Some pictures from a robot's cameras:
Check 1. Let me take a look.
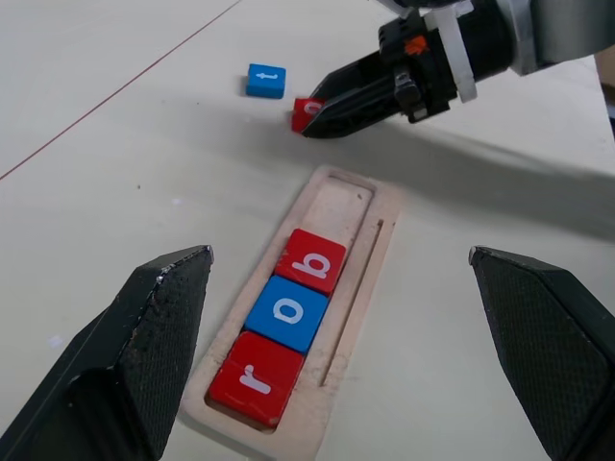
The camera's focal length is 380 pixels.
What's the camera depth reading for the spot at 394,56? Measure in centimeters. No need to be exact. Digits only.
24
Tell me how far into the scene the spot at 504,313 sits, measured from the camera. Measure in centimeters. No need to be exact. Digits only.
9
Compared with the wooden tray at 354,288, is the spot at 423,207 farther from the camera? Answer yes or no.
yes
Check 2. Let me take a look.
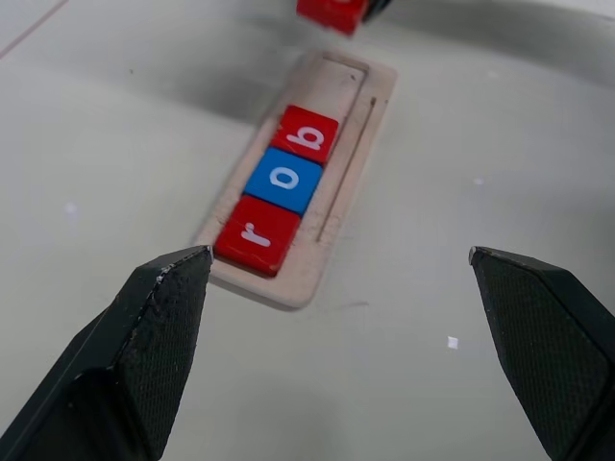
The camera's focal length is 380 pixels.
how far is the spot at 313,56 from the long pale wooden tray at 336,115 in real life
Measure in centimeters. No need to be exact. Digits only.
5
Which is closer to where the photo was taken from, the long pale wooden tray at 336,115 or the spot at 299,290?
spot at 299,290
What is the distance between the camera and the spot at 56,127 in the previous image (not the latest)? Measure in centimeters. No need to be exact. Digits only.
23
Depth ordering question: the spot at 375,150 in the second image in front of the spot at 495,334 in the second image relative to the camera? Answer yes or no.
no
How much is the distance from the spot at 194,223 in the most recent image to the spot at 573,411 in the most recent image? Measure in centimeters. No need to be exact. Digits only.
15
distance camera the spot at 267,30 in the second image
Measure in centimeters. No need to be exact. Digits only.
25
